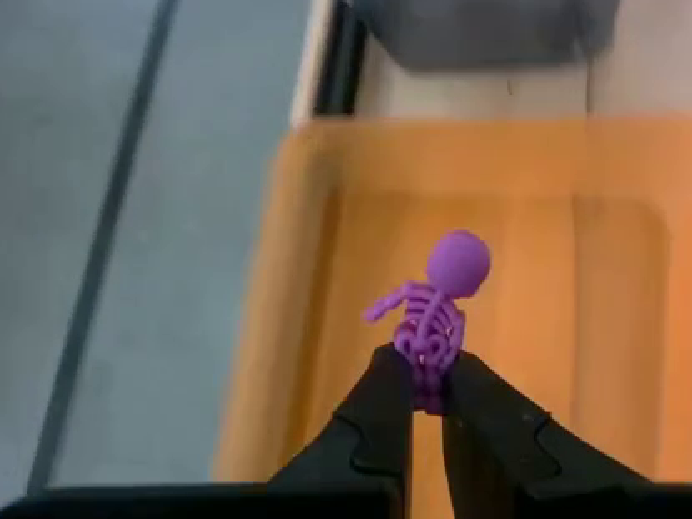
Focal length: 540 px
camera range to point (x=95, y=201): 1.600 m
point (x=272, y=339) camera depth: 0.272 m
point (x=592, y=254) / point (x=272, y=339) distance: 0.162 m
